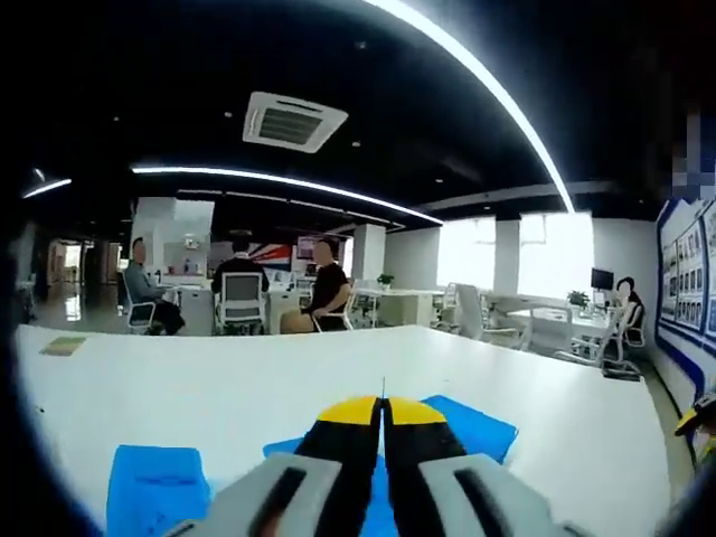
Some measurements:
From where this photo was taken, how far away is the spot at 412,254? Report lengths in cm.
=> The spot at 412,254 sits about 536.5cm away.
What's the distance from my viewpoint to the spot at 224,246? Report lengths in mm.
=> Depth: 4004mm.
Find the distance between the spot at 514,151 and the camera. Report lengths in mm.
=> The depth is 2143mm.
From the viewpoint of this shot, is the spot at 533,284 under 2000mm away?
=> no
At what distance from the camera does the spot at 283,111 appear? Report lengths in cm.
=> Somewhere near 151.6cm.
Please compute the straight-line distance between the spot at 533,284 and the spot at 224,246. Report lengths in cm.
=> My estimate is 624.7cm.
